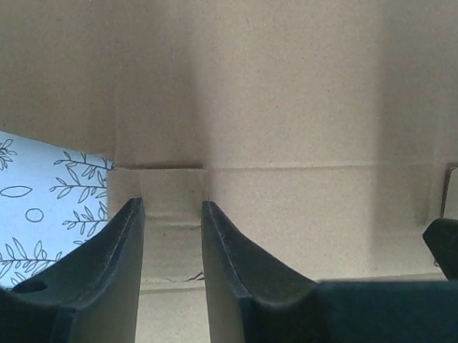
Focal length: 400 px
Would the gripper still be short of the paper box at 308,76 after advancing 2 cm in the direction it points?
yes
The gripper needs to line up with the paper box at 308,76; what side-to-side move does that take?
right: 5.0 cm
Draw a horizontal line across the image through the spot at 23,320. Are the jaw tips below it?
no
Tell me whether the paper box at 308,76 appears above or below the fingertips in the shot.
above
